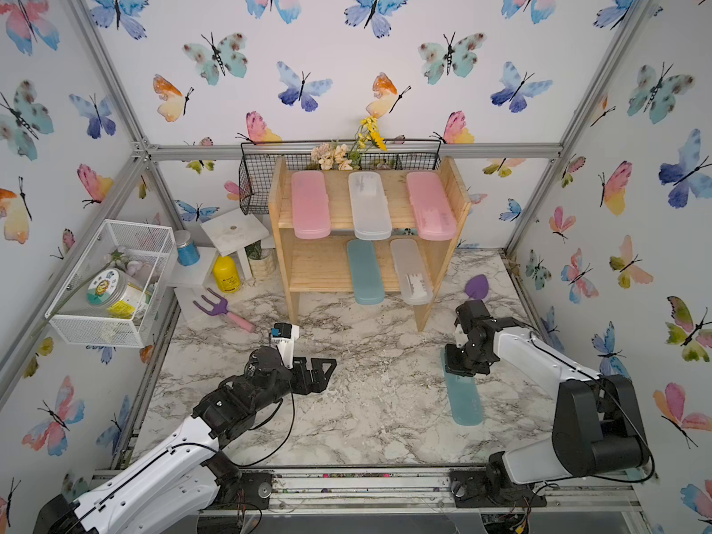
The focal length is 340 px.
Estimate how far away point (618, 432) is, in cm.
45.9
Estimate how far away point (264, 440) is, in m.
0.827
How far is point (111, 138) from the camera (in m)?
0.851
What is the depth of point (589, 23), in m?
0.749
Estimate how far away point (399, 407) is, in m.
0.879
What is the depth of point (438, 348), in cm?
99.0
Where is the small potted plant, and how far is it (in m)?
(262, 261), 1.091 m
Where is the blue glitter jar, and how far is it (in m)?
(188, 253), 0.959 m
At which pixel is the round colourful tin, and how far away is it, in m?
(108, 286), 0.644 m
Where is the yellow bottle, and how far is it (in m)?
(226, 276), 1.035 m
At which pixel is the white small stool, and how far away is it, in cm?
(233, 231), 97.3 cm
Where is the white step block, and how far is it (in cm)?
(187, 281), 96.7 cm
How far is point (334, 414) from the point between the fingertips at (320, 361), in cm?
19.1
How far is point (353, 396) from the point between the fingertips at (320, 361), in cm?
19.6
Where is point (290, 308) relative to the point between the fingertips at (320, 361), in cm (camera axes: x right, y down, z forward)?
-8.9, -11.0, 16.0
